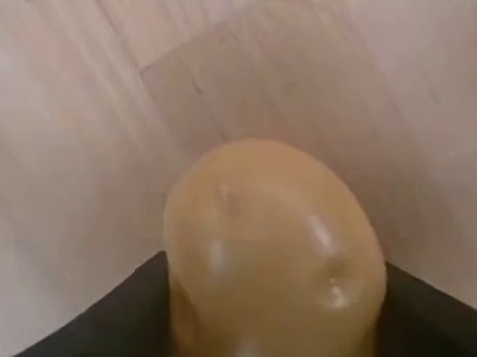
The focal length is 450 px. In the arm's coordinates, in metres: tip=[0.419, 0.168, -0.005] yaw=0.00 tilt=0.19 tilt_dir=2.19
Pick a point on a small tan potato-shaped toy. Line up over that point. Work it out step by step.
Small tan potato-shaped toy: at (274, 282)
Going straight down, the gripper lands at: (277, 272)
Offset right in the image ≈ 0.000 m
Offset up in the image ≈ 0.009 m, after correcting for the viewing angle (in raw pixels, the point is below the landing spot)
Image right, in the arm's axes = (cos(yaw), sin(yaw)) = (cos(0.00), sin(0.00)) = (1.000, 0.000)
Image up, in the arm's axes = (-sin(yaw), cos(yaw)) = (0.000, 1.000)
Move = offset right · image right + offset up · image up = 0.000 · (1.000, 0.000) + 0.009 · (0.000, 1.000) = (0.000, 0.009) m
Target = tip + move = (0.419, 0.168) + (0.000, 0.009) = (0.419, 0.177) m
Distance to move = √(0.000² + 0.009²) = 0.009 m
Lined up to begin with (within 0.02 m)? 0.009 < 0.02, so yes
